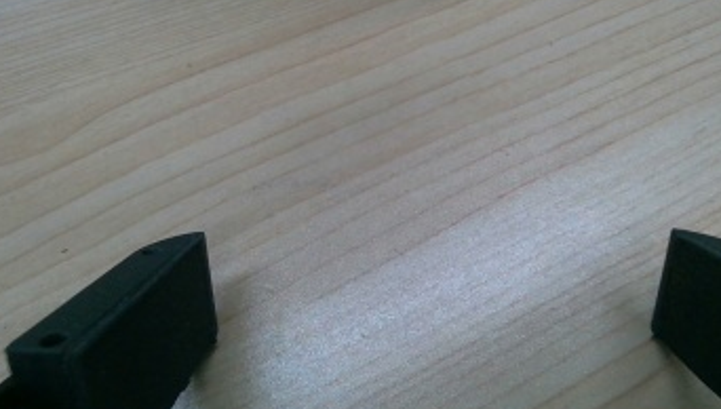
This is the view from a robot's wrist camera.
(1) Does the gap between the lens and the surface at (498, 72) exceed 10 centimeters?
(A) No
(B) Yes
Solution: (B) Yes
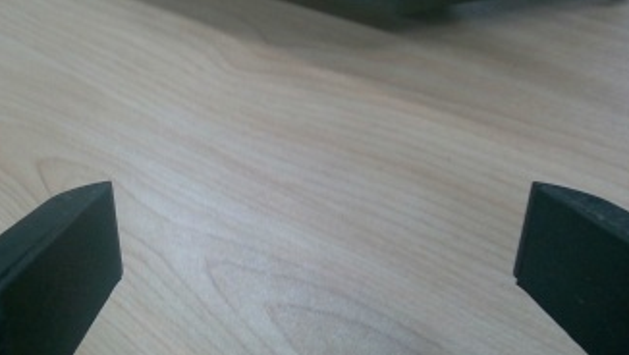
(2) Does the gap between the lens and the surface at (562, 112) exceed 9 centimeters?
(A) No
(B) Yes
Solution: (B) Yes
